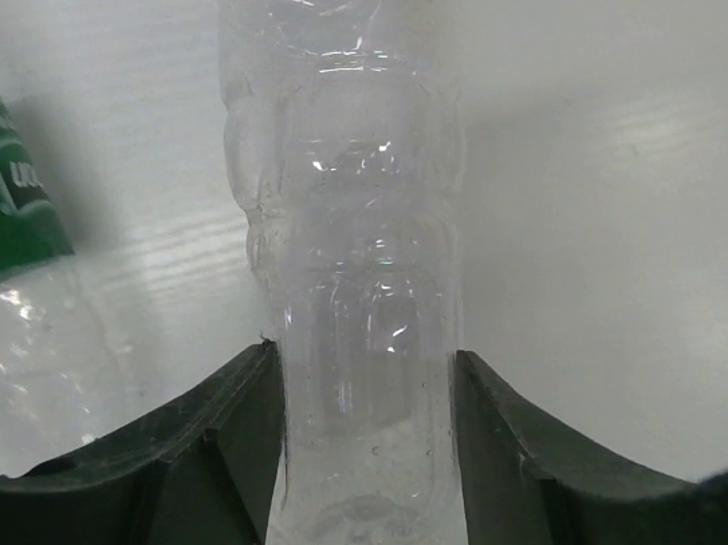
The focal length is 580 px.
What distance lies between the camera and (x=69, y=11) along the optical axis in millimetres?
192

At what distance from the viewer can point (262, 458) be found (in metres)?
0.12

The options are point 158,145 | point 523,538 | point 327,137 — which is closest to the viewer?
point 523,538

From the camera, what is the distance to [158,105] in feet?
0.64

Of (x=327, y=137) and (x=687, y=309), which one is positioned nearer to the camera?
(x=327, y=137)

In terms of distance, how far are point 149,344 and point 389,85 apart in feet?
0.39

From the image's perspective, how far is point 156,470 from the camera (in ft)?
0.23

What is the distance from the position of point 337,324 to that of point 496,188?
0.255 feet

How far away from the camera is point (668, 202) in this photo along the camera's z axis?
0.686 feet

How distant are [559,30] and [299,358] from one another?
14.3 centimetres

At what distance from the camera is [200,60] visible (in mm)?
196

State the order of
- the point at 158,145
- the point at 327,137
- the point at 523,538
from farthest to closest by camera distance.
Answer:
1. the point at 158,145
2. the point at 327,137
3. the point at 523,538

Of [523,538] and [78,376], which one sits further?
[78,376]

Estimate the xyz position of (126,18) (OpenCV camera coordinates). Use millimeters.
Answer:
(-76, -82, 193)

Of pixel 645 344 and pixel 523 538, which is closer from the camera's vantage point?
pixel 523 538

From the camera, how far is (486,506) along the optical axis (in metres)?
0.10

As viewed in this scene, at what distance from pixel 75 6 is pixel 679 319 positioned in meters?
0.24

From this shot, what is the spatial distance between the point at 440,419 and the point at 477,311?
47mm

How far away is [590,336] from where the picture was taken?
212 mm

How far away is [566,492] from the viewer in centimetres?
5.8

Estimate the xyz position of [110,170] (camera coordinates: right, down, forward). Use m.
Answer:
(-0.084, -0.034, 0.197)

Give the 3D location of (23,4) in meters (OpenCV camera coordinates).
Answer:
(-0.108, -0.085, 0.191)

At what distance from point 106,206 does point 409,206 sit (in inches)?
4.07
